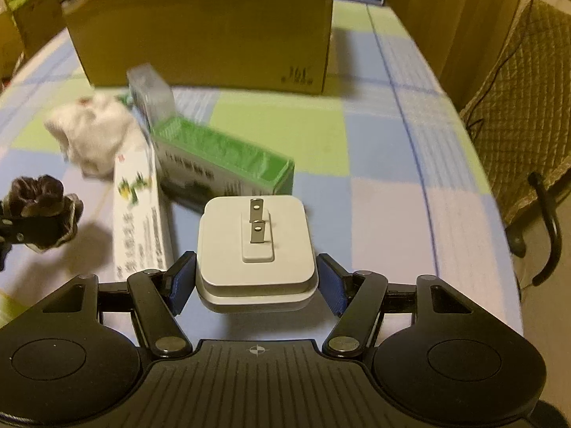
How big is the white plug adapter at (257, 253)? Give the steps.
Physical size ≈ 5.1 cm
Endpoints: (197, 255), (313, 252)
Apparent size = √((313 − 197)² + (255 − 252)²) = 116 px
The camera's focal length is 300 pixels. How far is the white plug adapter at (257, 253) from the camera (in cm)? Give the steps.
Depth = focal length × physical size / apparent size = 300 × 5.1 / 116 = 13.2 cm
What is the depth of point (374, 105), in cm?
33.2
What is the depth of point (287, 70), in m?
0.319
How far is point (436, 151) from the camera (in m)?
0.284
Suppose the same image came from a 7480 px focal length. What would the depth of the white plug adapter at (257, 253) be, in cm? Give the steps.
Depth = focal length × physical size / apparent size = 7480 × 5.1 / 116 = 328.9 cm
